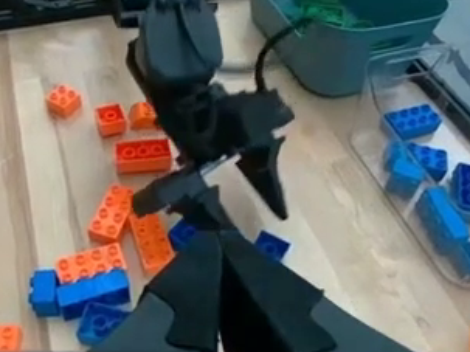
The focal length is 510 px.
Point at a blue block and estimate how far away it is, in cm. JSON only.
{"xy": [103, 315], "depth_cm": 44.6}
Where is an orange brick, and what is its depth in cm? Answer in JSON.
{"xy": [110, 217], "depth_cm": 51.4}
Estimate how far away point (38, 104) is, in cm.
65.3
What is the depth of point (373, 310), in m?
0.474
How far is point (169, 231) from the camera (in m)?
0.508
